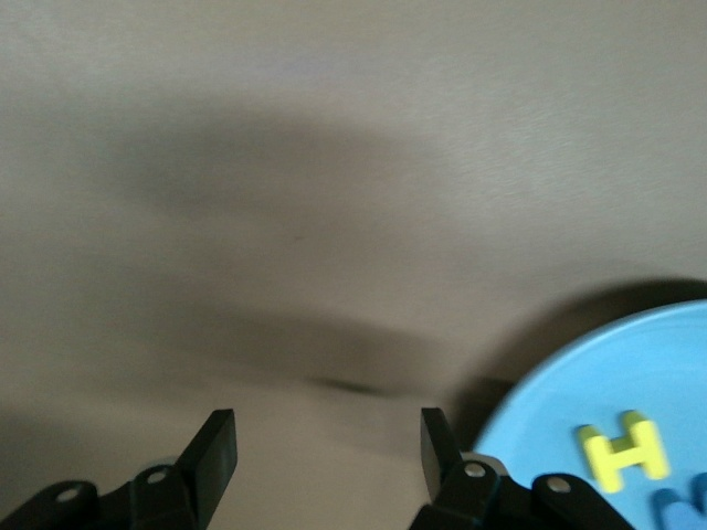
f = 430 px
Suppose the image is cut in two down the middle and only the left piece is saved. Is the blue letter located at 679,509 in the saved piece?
no
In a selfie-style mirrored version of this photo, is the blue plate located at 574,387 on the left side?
yes
